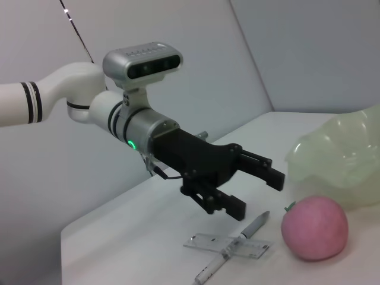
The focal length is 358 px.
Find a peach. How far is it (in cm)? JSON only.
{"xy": [314, 229], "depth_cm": 34.8}
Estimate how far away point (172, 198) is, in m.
0.70
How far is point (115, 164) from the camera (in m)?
0.87
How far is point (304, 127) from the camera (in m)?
0.75
